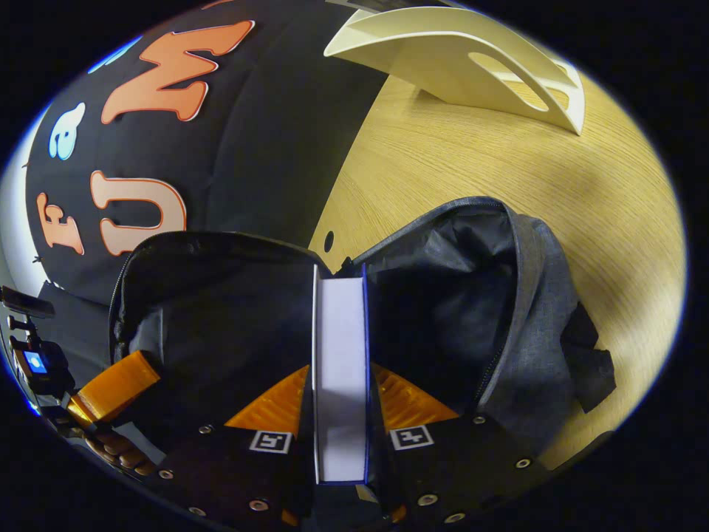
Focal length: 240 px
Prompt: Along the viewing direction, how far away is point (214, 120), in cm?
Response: 36.0 cm

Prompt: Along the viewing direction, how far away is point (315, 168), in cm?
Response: 56.2 cm

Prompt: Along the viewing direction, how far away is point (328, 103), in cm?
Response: 43.3 cm

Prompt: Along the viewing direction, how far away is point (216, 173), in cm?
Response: 46.2 cm

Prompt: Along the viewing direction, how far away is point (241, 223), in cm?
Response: 59.9 cm

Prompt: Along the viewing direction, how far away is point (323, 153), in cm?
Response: 53.6 cm

